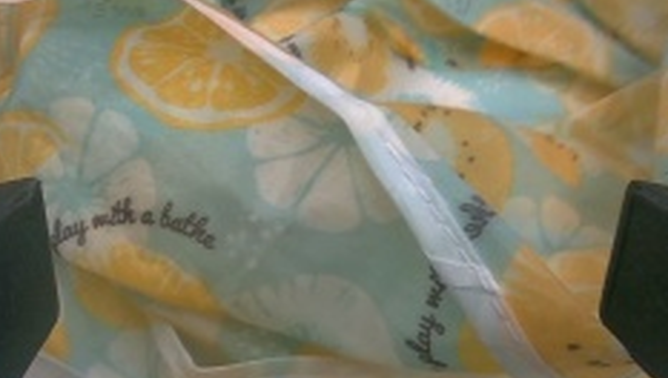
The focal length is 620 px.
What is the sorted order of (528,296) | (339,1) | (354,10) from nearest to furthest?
(528,296), (354,10), (339,1)

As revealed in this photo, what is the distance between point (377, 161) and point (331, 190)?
0.45 inches

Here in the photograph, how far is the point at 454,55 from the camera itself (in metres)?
0.244

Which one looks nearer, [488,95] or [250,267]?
[250,267]

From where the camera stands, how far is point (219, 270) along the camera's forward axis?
0.415 ft

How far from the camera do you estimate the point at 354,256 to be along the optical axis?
0.124 metres

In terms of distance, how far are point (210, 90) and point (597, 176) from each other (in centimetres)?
11.4

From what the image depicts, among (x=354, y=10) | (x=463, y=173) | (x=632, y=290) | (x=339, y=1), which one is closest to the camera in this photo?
(x=632, y=290)

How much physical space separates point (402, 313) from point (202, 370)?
44 mm

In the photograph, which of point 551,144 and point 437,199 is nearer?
point 437,199

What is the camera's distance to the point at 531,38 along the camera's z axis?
0.231 m

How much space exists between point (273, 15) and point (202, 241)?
14.2 centimetres

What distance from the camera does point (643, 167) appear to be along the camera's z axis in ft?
0.649

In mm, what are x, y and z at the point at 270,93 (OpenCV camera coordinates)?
(-14, -21, 140)

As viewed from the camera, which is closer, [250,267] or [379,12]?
[250,267]

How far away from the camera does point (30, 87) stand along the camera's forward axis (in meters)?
0.144

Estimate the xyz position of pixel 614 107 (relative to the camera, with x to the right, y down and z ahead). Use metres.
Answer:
(0.092, -0.027, 0.215)

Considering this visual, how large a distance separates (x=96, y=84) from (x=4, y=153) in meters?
0.028

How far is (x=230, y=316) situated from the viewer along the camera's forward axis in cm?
13.1

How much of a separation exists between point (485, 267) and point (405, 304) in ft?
0.055

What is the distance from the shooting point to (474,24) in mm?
235

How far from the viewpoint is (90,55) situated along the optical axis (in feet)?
0.482

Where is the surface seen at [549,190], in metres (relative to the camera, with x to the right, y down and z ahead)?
(0.058, 0.001, 0.175)
